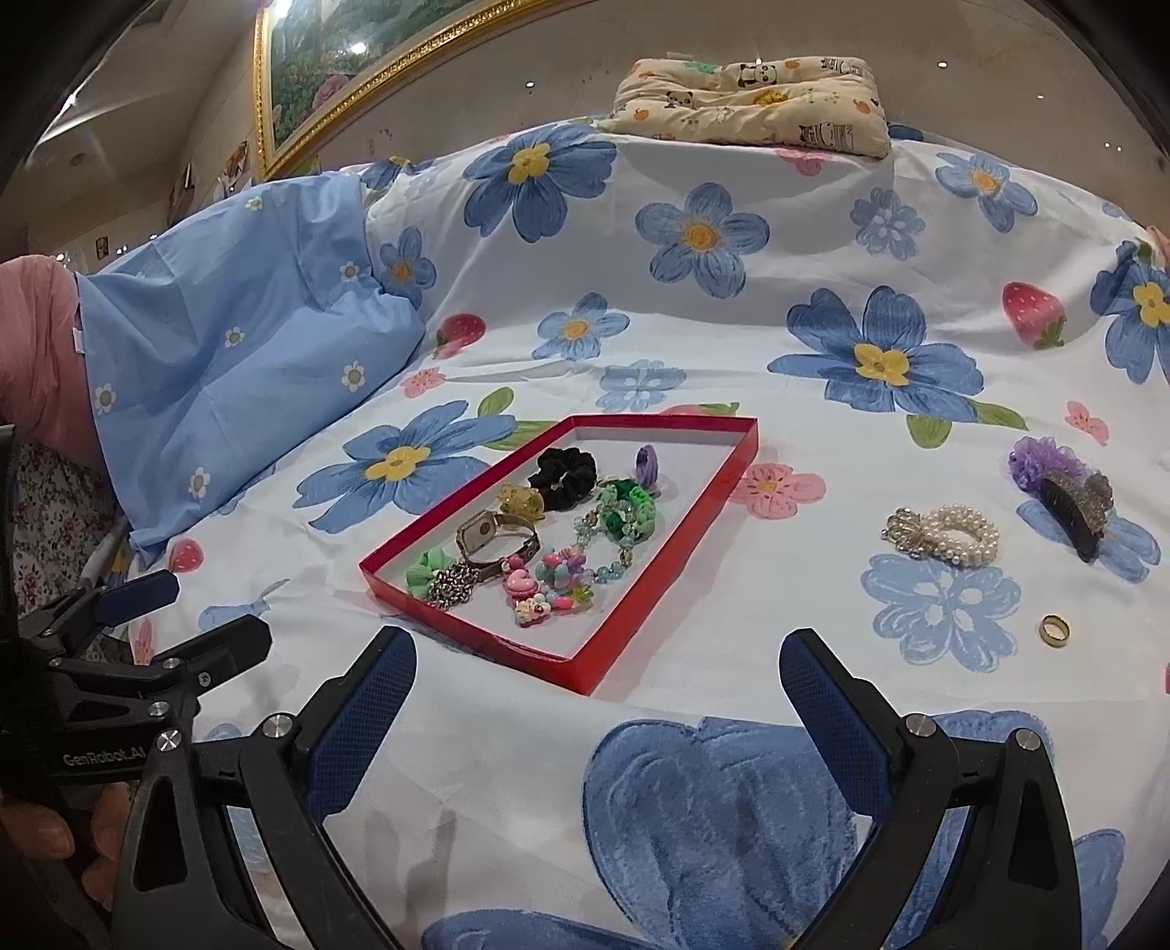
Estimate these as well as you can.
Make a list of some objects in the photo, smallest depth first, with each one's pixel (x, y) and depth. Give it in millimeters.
1. red box lid: [580, 672]; 195 mm
2. pearl bracelet: [919, 536]; 244 mm
3. colorful bead bracelet: [560, 582]; 264 mm
4. green scrunchie: [420, 576]; 304 mm
5. purple ring: [646, 461]; 375 mm
6. black scrunchie: [564, 478]; 376 mm

